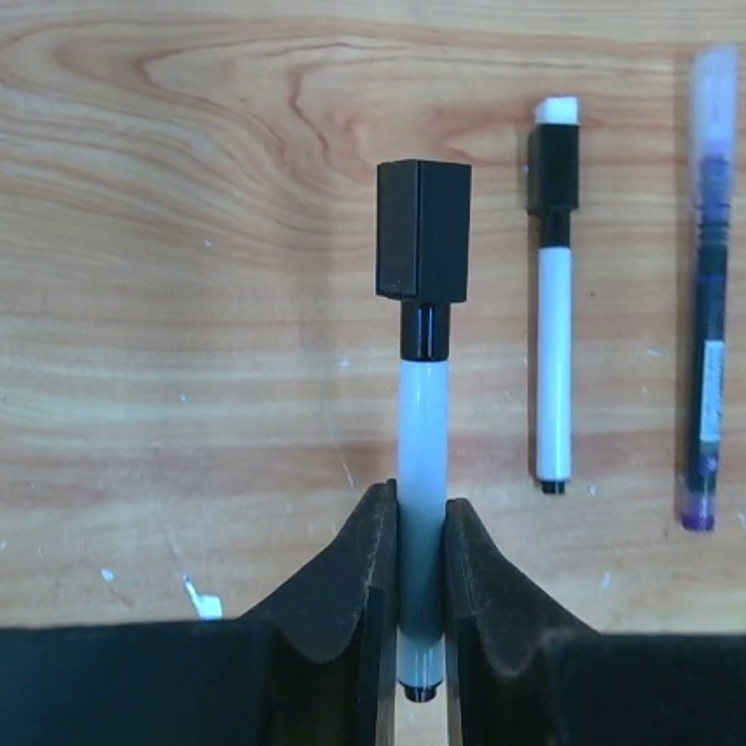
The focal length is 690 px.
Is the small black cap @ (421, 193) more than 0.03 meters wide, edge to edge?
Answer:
No.
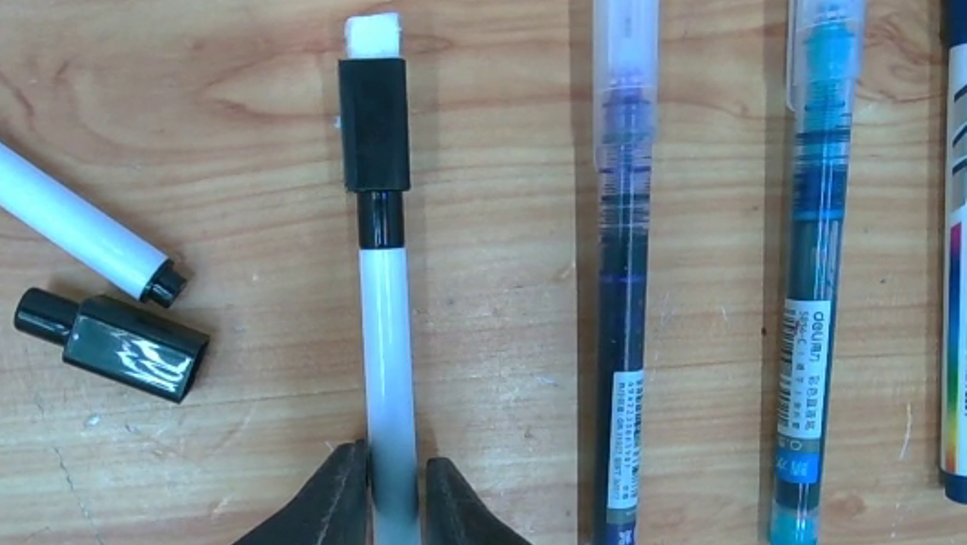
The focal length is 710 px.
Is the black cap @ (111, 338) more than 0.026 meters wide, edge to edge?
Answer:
No.
